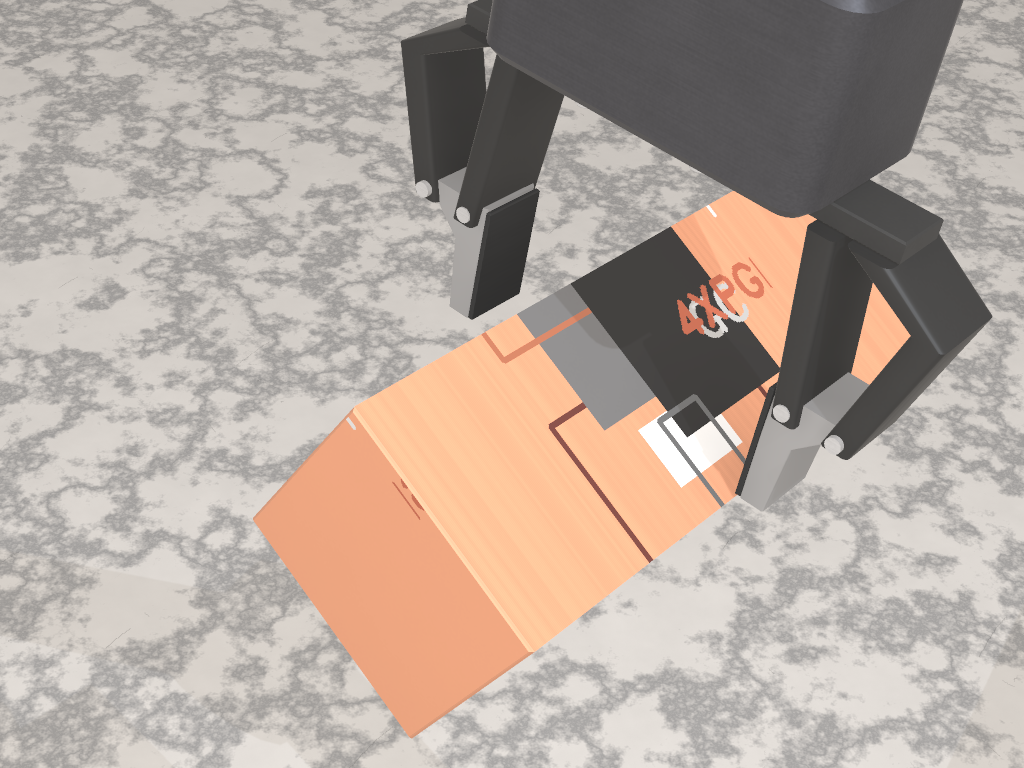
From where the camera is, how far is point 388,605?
421 mm

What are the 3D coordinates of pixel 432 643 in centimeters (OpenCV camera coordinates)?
(-1.9, 6.2, 41.5)

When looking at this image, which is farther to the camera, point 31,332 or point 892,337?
point 31,332

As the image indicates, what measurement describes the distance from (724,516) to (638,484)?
1.22 metres

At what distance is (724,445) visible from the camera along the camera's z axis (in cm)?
45.1

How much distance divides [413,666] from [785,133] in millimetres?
158

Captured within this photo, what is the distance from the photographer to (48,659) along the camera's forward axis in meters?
1.45

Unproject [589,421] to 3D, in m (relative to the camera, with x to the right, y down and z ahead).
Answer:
(0.019, 0.009, 0.432)

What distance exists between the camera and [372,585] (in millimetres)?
422

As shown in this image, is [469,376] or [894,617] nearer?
[469,376]

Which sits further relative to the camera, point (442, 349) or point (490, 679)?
point (442, 349)

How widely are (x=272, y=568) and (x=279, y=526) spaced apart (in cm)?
112.9

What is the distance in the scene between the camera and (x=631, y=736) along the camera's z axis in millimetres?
1410

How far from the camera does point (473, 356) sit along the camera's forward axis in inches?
16.66

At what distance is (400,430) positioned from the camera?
402 mm

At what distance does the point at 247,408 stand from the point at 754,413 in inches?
51.75

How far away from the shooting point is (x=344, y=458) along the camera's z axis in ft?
1.34
